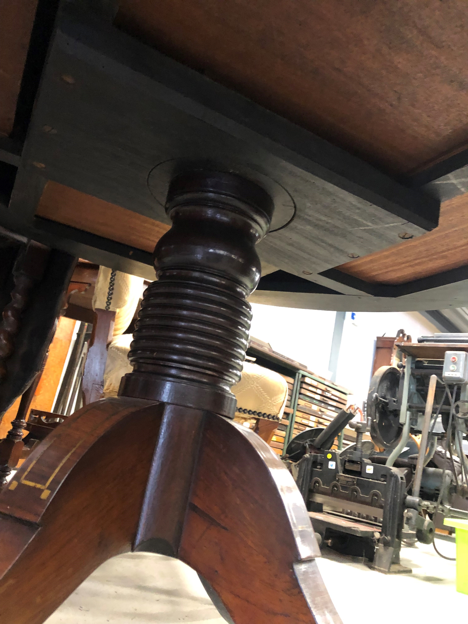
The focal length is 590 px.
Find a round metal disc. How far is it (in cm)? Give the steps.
Pixel: (382, 408)
Opposite edges: (384, 366), (384, 448)
Span in the image = 448 - 366 = 82 px
Actual span ~ 52.0 cm
Depth = focal length * actual span / span in the image = 590 * 52.0 / 82 = 374.1 cm
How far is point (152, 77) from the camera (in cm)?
90.4
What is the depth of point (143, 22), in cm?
89.5
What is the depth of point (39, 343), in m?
1.588
